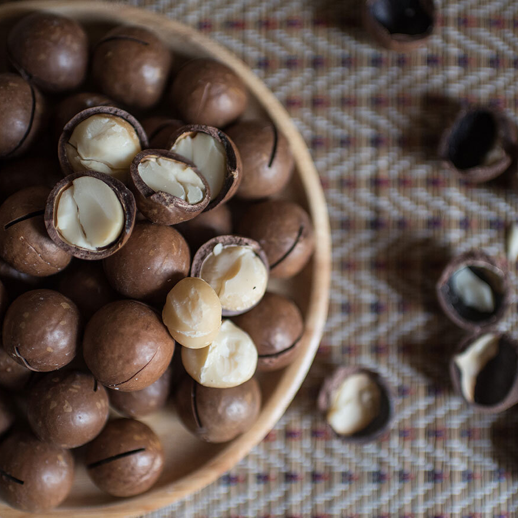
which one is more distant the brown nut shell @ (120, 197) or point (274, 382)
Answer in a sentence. Ranking the brown nut shell @ (120, 197) and point (274, 382) by depth, the farther comes out as point (274, 382).
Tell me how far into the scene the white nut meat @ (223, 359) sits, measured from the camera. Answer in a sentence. The z-distance from the camera to the white nut meat @ (223, 359) is 21.4 cm.
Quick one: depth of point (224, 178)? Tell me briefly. The camera is separated from point (224, 178) by 21.4 cm.
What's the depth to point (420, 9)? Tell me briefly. From the lens, point (420, 9) is about 26.5 cm away.
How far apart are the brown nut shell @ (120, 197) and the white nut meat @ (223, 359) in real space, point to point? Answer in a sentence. The straight-line distance between the brown nut shell @ (120, 197) and the white nut meat @ (223, 359) is 5.2 cm.
